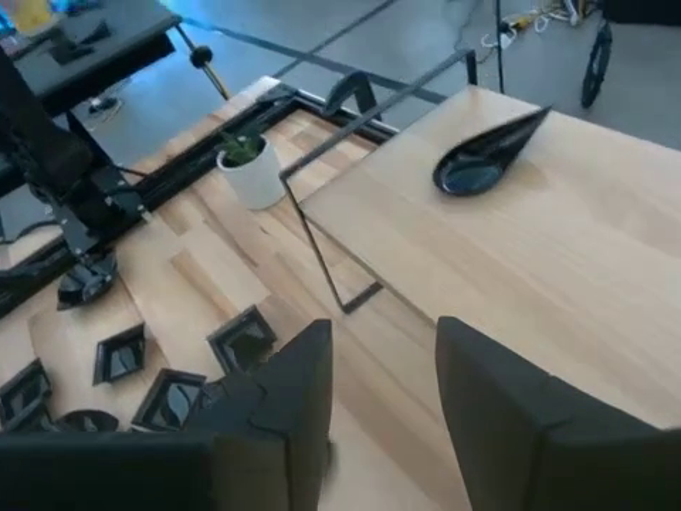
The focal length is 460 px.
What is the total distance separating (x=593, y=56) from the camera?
5.919 ft

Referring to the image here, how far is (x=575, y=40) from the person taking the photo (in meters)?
2.178

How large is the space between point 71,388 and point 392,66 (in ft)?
8.081

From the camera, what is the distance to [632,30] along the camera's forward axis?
2.080m

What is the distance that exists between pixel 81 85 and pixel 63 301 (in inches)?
19.18

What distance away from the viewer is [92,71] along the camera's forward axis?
877mm

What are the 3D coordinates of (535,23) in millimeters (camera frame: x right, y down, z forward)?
(1021, -1212, 2390)

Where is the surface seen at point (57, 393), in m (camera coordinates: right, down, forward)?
(-0.326, 0.160, 0.529)

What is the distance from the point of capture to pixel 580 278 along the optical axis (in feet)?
0.839

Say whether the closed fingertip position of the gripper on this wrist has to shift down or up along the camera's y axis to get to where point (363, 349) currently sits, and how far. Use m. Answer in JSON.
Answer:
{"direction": "down", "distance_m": 0.071}

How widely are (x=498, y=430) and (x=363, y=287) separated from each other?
419 millimetres

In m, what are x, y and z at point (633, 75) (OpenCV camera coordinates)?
(1.208, -0.739, 1.875)

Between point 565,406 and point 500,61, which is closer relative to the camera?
point 565,406

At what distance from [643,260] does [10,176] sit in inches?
40.99

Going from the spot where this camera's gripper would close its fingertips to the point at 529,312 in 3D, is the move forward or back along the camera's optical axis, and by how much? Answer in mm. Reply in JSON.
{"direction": "forward", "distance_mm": 142}

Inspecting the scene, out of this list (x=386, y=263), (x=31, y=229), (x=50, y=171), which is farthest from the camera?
(x=31, y=229)

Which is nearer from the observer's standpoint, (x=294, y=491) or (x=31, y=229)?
(x=294, y=491)

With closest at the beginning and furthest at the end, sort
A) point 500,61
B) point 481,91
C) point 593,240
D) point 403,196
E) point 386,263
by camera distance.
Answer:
point 593,240 → point 386,263 → point 403,196 → point 481,91 → point 500,61

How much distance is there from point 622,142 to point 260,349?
0.362m

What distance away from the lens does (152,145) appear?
2.860 m

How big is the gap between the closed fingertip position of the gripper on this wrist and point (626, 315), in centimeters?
18.5

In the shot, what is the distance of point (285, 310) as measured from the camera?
0.505m

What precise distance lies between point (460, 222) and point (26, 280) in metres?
0.642

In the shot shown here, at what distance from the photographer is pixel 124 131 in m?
3.158

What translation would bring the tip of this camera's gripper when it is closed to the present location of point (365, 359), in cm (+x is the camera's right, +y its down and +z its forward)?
(1.2, 7.9, 32.6)

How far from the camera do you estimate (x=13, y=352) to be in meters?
0.602
